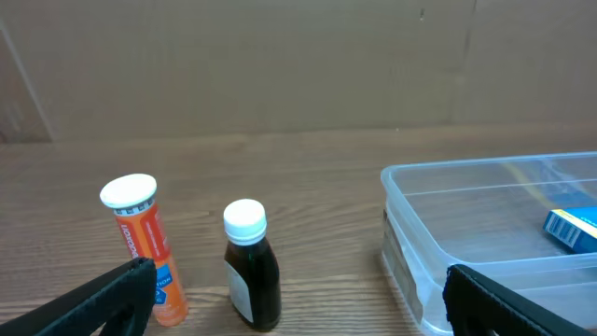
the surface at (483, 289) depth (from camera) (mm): 76
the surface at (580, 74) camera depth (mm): 618
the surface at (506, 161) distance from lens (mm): 306
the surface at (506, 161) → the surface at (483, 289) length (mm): 285
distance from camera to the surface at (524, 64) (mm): 598
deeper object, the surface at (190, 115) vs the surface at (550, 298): surface at (190, 115)
